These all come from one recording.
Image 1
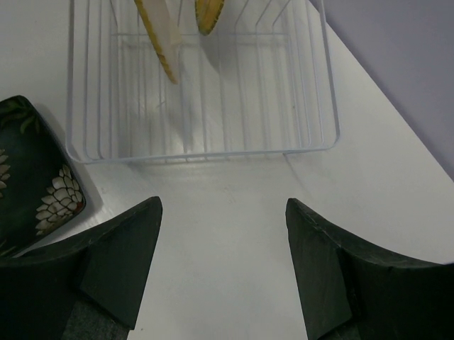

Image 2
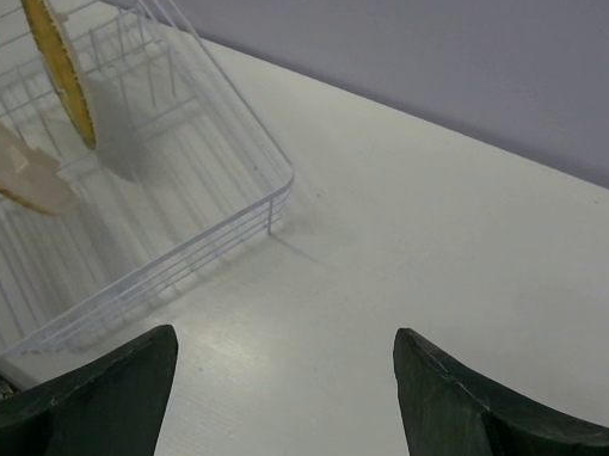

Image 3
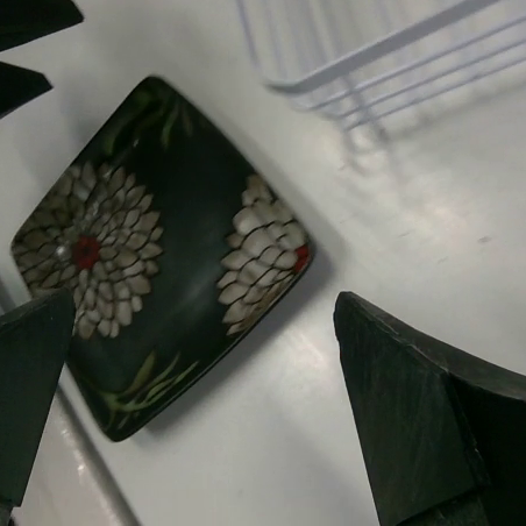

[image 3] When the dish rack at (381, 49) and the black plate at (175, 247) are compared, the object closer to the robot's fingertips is the dish rack.
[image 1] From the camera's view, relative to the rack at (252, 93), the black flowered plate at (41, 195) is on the left.
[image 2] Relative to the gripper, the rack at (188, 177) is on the left.
